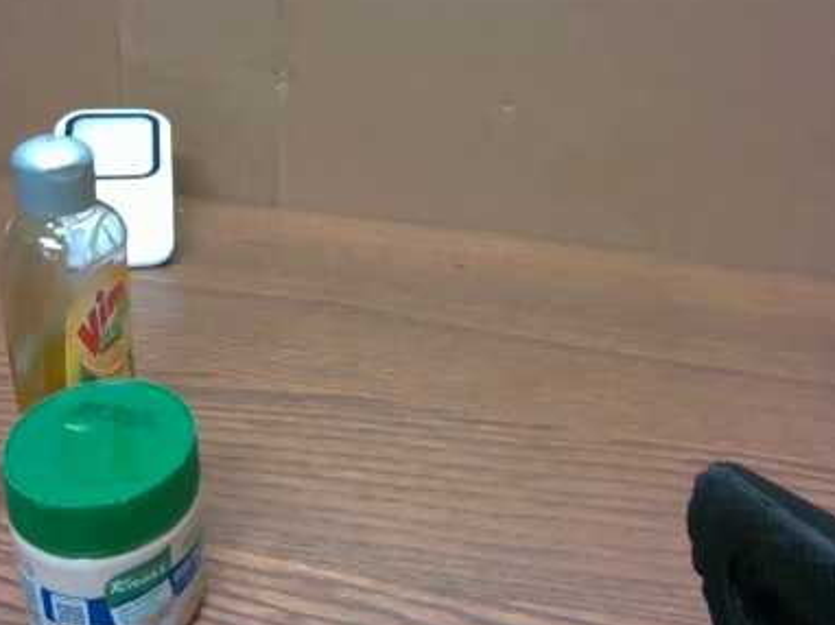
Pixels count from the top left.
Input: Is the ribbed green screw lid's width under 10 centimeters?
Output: Yes
